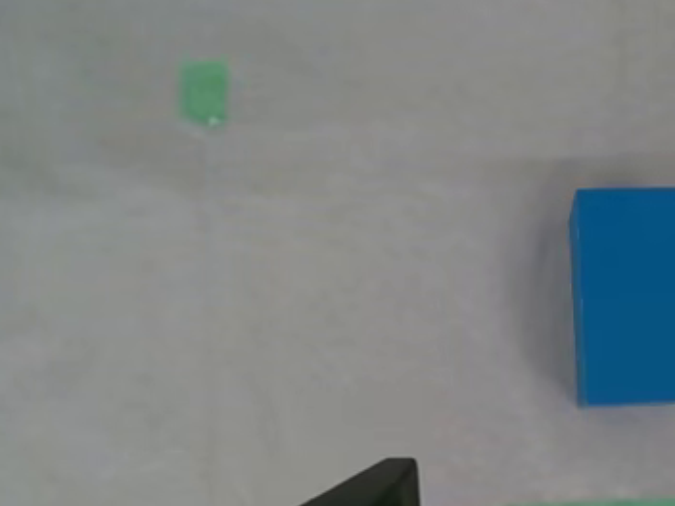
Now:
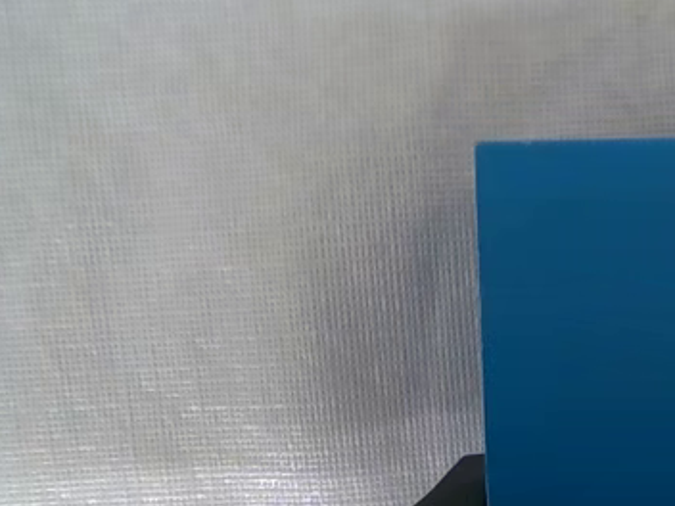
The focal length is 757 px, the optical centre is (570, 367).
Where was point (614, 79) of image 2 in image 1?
[615, 181]
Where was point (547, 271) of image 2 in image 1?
[601, 226]
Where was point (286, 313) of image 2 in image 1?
[491, 262]
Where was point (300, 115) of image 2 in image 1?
[499, 191]
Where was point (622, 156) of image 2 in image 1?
[623, 194]
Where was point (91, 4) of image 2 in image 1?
[425, 151]
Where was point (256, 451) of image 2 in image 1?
[476, 315]
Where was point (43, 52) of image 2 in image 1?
[405, 167]
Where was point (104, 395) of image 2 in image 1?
[418, 292]
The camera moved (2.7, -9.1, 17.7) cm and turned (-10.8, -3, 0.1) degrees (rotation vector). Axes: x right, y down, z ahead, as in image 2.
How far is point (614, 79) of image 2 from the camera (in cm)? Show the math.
Match in image 1: (615, 181)
Lens distortion: small
Corrected for the turn = (615, 181) rotated by (10.8, 3, -0.1) degrees = (659, 19)
Parallax in y = 19 - 79 = -60 px
Pixels from centre = 19 - 367 = -348 px
Depth = (focal length × move down - pixels from centre × move ahead) / parallax = (757 × (-9.1) - (-348) × 17.7) / (-60) = (-6888.7 - (-6159.6)) / (-60) = -729.1 / (-60) = 12.2 cm
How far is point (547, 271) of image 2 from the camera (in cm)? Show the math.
Match in image 1: (601, 226)
Lens distortion: small
Corrected for the turn = (601, 226) rotated by (10.8, 3, -0.1) degrees = (643, 70)
Parallax in y = 70 - 271 = -201 px
Pixels from centre = 70 - 367 = -297 px
Depth = (focal length × move down - pixels from centre × move ahead) / parallax = (757 × (-9.1) - (-297) × 17.7) / (-201) = (-6888.7 - (-5256.9)) / (-201) = -1631.8 / (-201) = 8.1 cm
